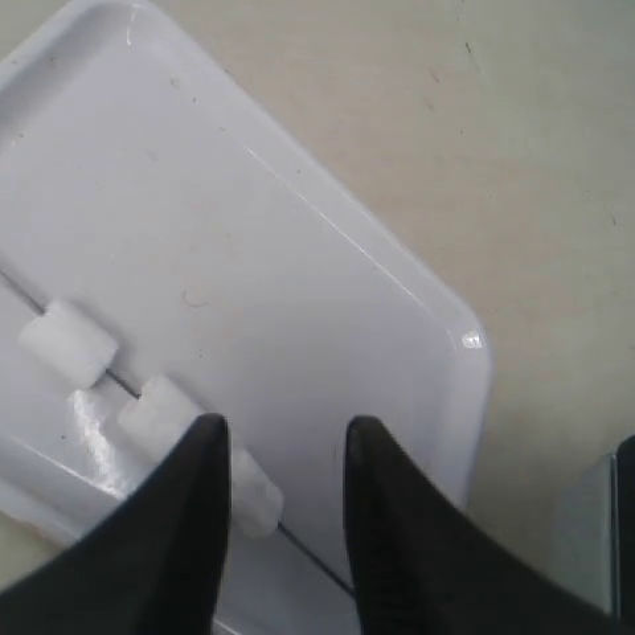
1. How far is the tray at pixel 107,164 from the end of the gripper fingers? No need to be exact.
Roughly 16 cm.
